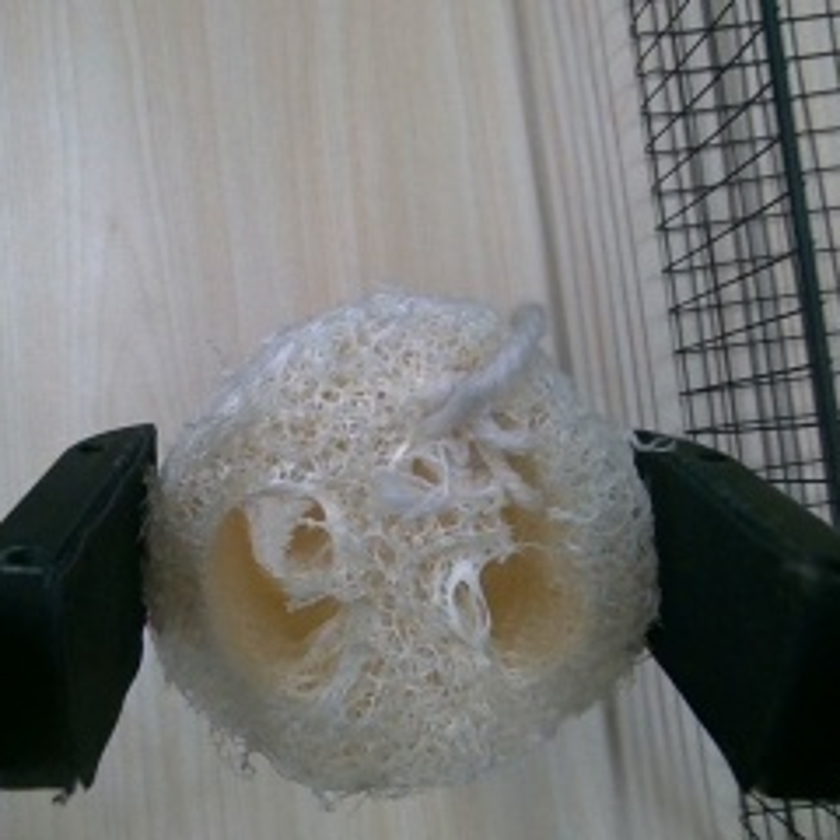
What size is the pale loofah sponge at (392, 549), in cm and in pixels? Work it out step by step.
Actual size ≈ 5.1 cm
Endpoints: (187, 696), (586, 411)
Size in the image = sqrt((586 - 187)^2 + (696 - 411)^2) = 490 px
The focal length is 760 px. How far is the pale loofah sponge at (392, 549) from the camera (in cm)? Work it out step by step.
Distance from the camera = focal length * actual size / size in the image = 760 * 5.1 / 490 = 7.9 cm
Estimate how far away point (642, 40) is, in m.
0.25
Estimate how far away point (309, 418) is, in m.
0.07
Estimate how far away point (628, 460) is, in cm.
7.9
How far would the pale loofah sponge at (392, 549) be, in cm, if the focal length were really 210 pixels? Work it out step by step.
Distance from the camera = focal length * actual size / size in the image = 210 * 5.1 / 490 = 2.2 cm
